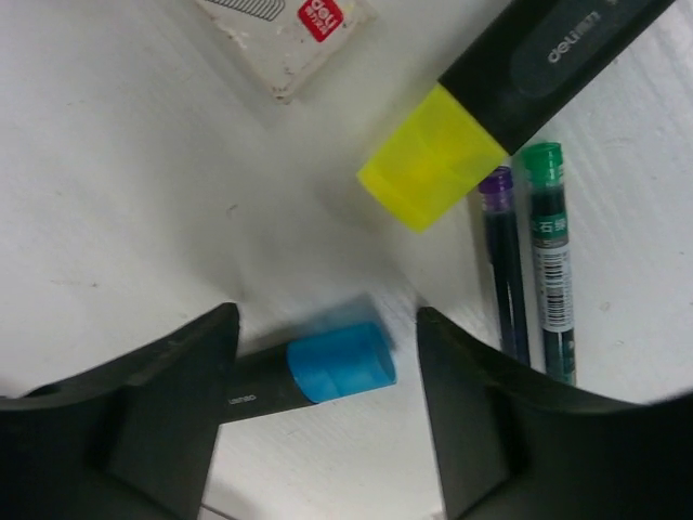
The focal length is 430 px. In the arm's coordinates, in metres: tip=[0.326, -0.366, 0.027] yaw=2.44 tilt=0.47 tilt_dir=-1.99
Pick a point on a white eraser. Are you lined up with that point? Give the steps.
White eraser: at (290, 31)
Where the gripper would land: (326, 311)
Gap right in the picture ~ -0.004 m
Gap up in the picture ~ 0.087 m
Picture right, in the arm's axes = (cos(yaw), sin(yaw)) = (cos(2.44), sin(2.44)) = (-0.764, 0.645)
Picture up, in the arm's axes = (-sin(yaw), cos(yaw)) = (-0.645, -0.764)
Move = gap right * picture right + gap up * picture up = -0.004 * (-0.764, 0.645) + 0.087 * (-0.645, -0.764) = (-0.053, -0.069) m
New position = tip + move = (0.326, -0.366) + (-0.053, -0.069) = (0.273, -0.435) m
Distance to move = sqrt((-0.053)**2 + (-0.069)**2) = 0.087 m
Lined up (within 0.02 m)? 0.087 >= 0.02, so no
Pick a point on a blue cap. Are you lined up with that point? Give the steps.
Blue cap: at (338, 363)
Where the gripper would land: (326, 311)
Gap right in the picture ~ 0.006 m
Gap up in the picture ~ -0.012 m
Picture right, in the arm's axes = (cos(yaw), sin(yaw)) = (cos(2.44), sin(2.44)) = (-0.764, 0.645)
Picture up, in the arm's axes = (-sin(yaw), cos(yaw)) = (-0.645, -0.764)
Move = gap right * picture right + gap up * picture up = 0.006 * (-0.764, 0.645) + (-0.012) * (-0.645, -0.764) = (0.003, 0.013) m
New position = tip + move = (0.326, -0.366) + (0.003, 0.013) = (0.329, -0.353) m
Distance to move = sqrt(0.003**2 + 0.013**2) = 0.013 m
Lined up (within 0.02 m)? 0.013 < 0.02, so yes
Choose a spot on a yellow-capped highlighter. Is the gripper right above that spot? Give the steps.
Yellow-capped highlighter: at (425, 171)
Where the gripper would land: (326, 311)
Gap right in the picture ~ 0.029 m
Gap up in the picture ~ 0.055 m
Picture right, in the arm's axes = (cos(yaw), sin(yaw)) = (cos(2.44), sin(2.44)) = (-0.764, 0.645)
Picture up, in the arm's axes = (-sin(yaw), cos(yaw)) = (-0.645, -0.764)
Move = gap right * picture right + gap up * picture up = 0.029 * (-0.764, 0.645) + 0.055 * (-0.645, -0.764) = (-0.058, -0.023) m
New position = tip + move = (0.326, -0.366) + (-0.058, -0.023) = (0.268, -0.389) m
Distance to move = sqrt((-0.058)**2 + (-0.023)**2) = 0.062 m
Lined up (within 0.02 m)? 0.062 >= 0.02, so no
